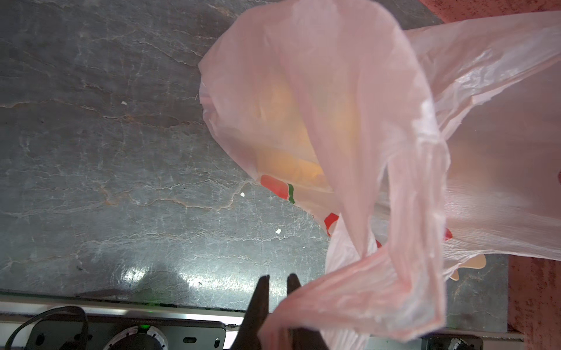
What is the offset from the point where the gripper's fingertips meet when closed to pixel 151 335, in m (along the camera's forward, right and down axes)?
(0.123, -0.139, 0.116)

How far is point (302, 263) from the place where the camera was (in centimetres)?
32.5

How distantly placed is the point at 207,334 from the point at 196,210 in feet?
0.501

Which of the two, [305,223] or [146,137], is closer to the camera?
[146,137]

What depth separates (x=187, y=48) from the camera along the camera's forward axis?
28.8 centimetres

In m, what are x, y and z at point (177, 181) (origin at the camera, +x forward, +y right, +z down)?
(0.269, -0.137, 0.010)

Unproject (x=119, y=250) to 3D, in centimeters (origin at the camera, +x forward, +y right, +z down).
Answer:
(24.0, -19.4, 8.7)

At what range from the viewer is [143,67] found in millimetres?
266

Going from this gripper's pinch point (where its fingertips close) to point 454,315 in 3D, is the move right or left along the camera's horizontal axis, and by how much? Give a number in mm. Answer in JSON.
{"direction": "right", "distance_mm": 405}

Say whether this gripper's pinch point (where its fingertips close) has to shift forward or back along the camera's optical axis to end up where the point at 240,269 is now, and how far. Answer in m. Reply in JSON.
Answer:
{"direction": "forward", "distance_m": 0.195}

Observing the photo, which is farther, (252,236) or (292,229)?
(292,229)

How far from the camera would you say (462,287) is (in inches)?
18.58

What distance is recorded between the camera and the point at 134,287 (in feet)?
0.794

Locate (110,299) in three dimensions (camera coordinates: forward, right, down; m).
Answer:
(0.234, -0.199, 0.140)

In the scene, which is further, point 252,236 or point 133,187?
point 252,236

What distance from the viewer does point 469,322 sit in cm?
47.0

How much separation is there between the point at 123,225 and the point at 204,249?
0.331 feet

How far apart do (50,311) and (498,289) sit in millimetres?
905

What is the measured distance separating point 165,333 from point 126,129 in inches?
9.18

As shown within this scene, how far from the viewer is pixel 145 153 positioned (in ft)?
0.847

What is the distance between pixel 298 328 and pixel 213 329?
26.3 cm

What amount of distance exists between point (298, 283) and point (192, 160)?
9.38 inches

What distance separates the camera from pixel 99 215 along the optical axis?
0.236 m

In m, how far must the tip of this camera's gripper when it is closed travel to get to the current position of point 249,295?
0.232

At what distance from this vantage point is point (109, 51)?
253mm
